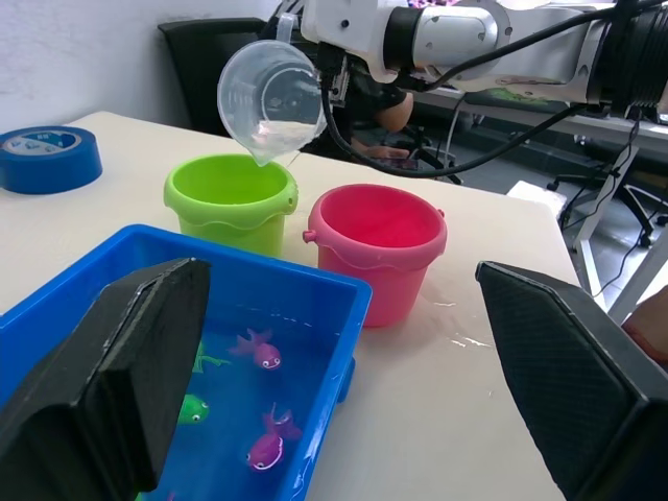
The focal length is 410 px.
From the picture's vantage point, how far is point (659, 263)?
37.51 inches

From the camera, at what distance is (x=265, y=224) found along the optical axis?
32.4 cm

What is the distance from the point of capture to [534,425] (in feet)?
0.24

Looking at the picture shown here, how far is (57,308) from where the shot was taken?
264mm

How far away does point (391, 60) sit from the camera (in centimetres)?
29.8

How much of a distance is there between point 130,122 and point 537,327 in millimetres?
815

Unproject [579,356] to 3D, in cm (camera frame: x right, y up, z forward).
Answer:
(3.9, -1.7, 6.4)

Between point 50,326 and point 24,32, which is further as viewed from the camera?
point 24,32

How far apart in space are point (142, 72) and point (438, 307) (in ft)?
2.56

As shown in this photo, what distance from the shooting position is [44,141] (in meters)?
0.55

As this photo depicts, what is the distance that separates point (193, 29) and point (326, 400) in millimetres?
911

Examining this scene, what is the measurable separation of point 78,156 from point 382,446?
0.50 meters

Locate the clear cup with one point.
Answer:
(273, 100)

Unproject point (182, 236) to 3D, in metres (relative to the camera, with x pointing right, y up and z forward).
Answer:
(-0.115, 0.011, 0.313)

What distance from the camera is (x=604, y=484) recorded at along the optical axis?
61 millimetres

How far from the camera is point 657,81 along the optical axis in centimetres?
23.7

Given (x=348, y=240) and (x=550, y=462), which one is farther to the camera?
(x=348, y=240)
